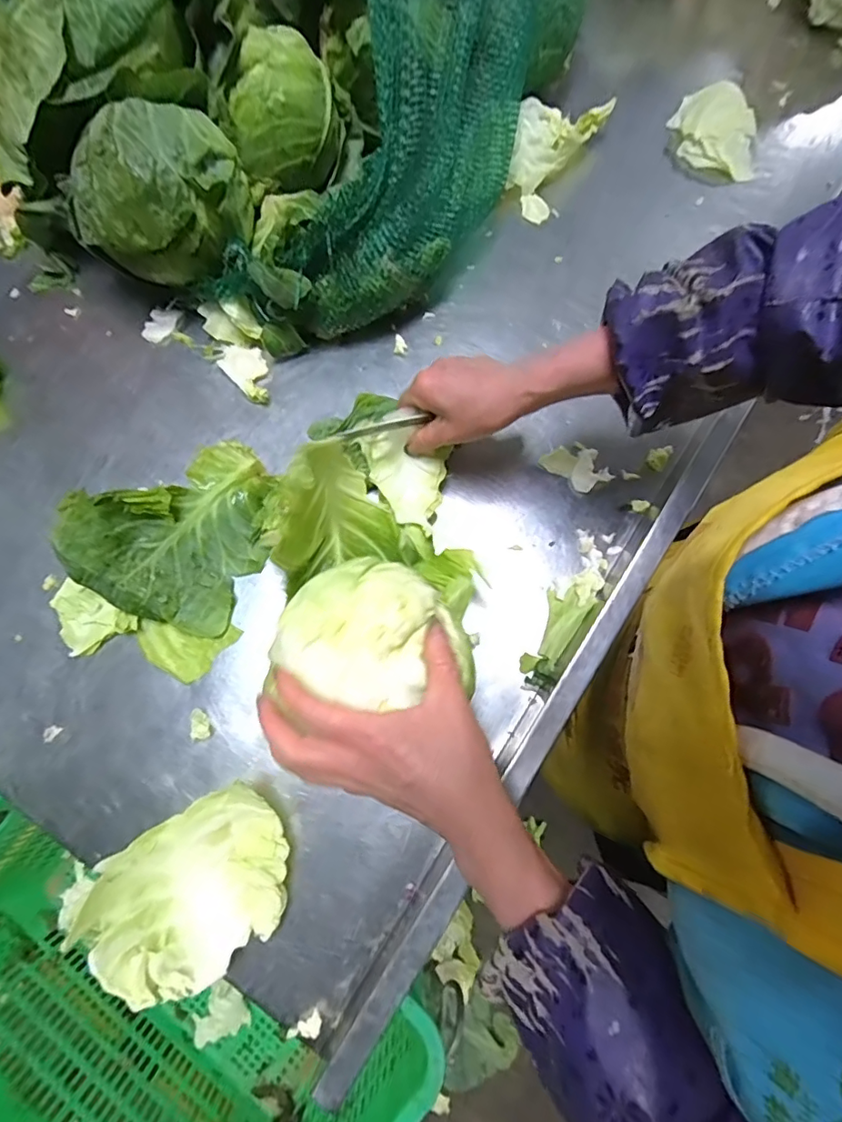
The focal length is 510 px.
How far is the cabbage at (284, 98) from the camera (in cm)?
47.3
